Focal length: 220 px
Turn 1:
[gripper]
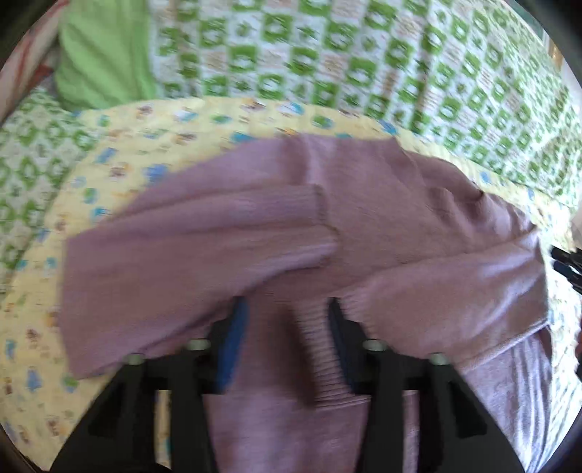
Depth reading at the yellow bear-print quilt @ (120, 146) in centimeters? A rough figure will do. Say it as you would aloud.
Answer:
Twenty-two centimetres
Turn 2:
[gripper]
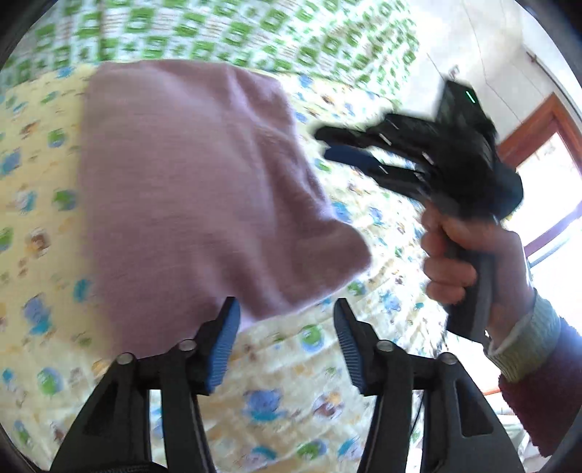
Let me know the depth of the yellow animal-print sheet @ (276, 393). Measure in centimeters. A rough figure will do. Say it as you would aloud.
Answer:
Seventeen centimetres
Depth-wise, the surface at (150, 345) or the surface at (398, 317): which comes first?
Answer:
The surface at (150, 345)
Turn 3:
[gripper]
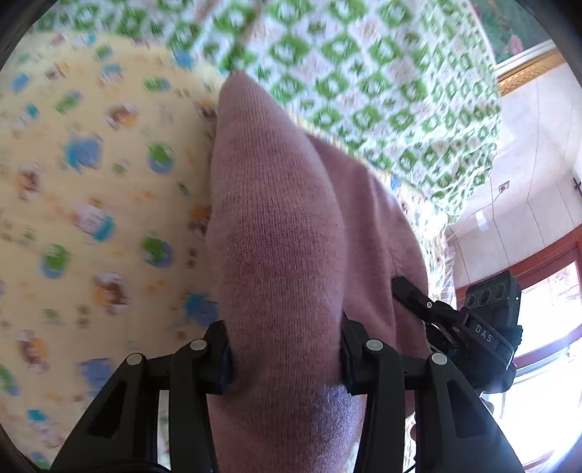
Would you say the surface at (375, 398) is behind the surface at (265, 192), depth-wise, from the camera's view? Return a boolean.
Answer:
False
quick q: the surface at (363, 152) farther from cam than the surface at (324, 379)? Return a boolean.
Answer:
True
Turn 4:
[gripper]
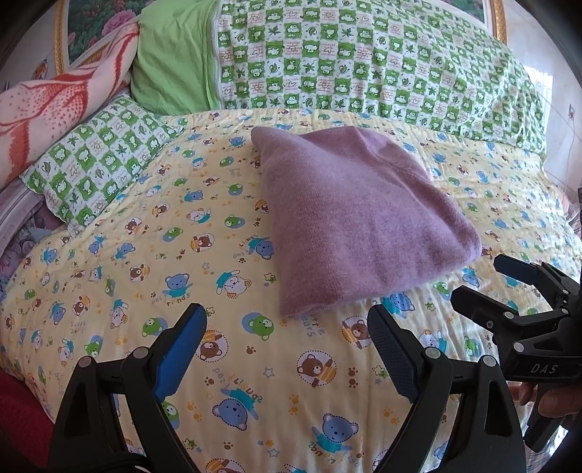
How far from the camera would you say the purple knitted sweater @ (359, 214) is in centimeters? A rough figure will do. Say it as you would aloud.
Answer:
Nineteen centimetres
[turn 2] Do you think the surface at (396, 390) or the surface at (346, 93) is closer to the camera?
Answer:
The surface at (396, 390)
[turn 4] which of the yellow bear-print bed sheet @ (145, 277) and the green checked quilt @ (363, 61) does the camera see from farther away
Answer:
The green checked quilt
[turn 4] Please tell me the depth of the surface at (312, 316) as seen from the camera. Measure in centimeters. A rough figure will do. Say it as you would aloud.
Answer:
Twenty centimetres
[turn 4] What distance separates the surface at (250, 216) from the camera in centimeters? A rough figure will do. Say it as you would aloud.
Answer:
Thirty centimetres
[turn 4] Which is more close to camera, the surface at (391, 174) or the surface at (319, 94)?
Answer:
The surface at (391, 174)
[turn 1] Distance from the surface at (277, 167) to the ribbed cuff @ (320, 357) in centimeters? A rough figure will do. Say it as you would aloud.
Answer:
Sixteen centimetres
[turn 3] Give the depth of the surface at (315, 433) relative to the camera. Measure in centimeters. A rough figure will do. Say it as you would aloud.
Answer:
Seven centimetres
